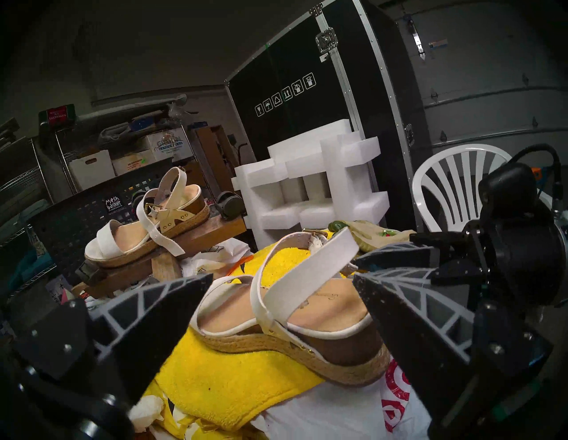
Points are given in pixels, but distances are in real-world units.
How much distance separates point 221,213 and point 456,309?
1.241 ft

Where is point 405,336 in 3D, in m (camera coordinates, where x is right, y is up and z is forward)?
(0.044, -0.043, 0.071)

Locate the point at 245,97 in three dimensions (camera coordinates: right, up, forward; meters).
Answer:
(-0.262, 0.846, 1.452)

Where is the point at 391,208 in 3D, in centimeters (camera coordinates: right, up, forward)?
(57.4, 5.0, 111.6)

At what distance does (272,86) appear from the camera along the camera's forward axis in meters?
1.274

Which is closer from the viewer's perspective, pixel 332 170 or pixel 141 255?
pixel 141 255

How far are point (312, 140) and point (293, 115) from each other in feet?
0.850

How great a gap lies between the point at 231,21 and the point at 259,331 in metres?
3.892

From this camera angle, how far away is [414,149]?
1062 millimetres

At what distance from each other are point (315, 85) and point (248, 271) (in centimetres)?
110.3

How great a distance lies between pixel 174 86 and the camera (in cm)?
243.1

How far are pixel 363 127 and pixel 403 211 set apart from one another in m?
0.476

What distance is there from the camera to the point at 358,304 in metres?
0.144

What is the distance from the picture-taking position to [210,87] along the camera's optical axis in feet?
9.453

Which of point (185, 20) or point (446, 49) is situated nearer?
point (446, 49)

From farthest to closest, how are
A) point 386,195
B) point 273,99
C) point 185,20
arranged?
1. point 185,20
2. point 273,99
3. point 386,195

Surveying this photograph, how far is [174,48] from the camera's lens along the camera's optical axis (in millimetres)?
2400

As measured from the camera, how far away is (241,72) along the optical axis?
136.4 cm

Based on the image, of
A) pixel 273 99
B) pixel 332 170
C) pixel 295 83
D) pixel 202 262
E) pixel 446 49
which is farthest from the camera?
pixel 446 49

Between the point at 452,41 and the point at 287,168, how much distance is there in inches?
106.30

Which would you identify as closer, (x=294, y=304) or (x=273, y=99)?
(x=294, y=304)

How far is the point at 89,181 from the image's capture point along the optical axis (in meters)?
1.512

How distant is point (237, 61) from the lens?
3132mm
